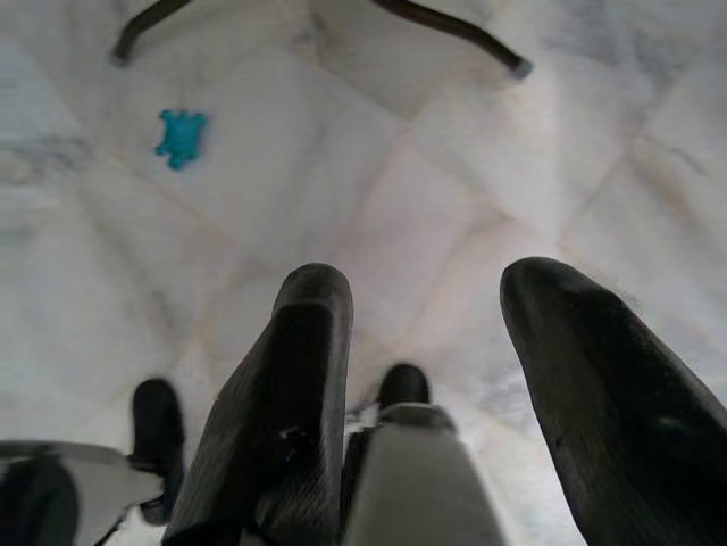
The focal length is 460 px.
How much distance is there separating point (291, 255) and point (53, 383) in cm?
40.5

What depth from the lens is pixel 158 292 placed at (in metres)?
0.678

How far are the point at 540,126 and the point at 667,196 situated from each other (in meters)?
0.204

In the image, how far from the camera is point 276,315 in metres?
0.083

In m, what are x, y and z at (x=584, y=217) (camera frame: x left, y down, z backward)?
(-0.315, -0.068, -0.652)

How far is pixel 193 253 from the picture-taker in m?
0.680

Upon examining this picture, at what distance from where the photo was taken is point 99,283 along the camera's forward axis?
0.688m

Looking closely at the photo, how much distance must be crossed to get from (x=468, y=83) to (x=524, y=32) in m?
0.114

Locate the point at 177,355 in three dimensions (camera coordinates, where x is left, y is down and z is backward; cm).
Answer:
(27.1, 13.0, -66.7)

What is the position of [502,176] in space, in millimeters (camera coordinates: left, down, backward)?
(-201, -129, -663)

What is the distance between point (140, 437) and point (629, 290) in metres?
0.705

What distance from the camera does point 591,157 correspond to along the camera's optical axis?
0.658 m

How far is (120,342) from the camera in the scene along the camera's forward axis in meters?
0.676

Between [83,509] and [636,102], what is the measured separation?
0.817 metres

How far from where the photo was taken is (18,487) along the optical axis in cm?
33.3

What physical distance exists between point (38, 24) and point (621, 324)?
3.353ft

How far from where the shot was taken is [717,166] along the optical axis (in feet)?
2.123

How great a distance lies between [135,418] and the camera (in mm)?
634
